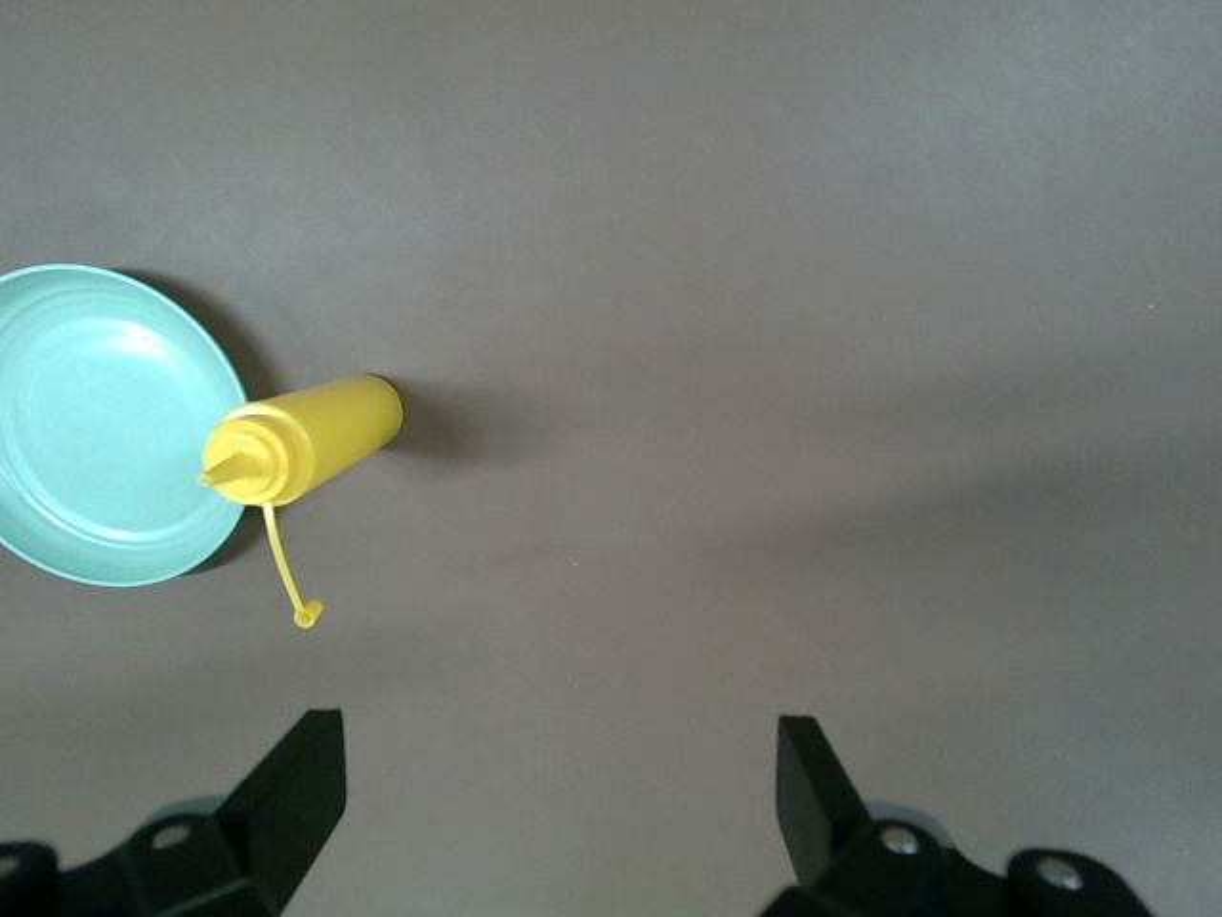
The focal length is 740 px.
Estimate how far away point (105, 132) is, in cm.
42.7
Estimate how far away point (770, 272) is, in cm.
43.3
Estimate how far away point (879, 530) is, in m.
0.469
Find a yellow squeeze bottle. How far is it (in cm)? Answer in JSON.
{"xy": [273, 447], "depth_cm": 31.3}
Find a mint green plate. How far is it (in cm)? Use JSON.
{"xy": [117, 386], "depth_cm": 45.6}
